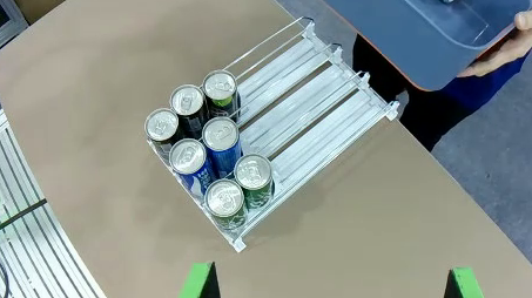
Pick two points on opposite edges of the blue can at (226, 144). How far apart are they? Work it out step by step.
Real size ≈ 4.4 cm
Opposite edges: (208, 151), (238, 141)
Size in pixels = √((238 − 208)² + (151 − 141)²) = 32 px
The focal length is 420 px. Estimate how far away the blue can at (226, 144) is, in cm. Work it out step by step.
Distance from the camera = focal length × real size / size in pixels = 420 × 4.4 / 32 = 57.8 cm
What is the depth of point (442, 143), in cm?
179.5
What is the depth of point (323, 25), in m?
1.903
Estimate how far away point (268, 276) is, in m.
0.650
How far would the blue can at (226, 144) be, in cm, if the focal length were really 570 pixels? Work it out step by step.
Distance from the camera = focal length × real size / size in pixels = 570 × 4.4 / 32 = 78.4 cm
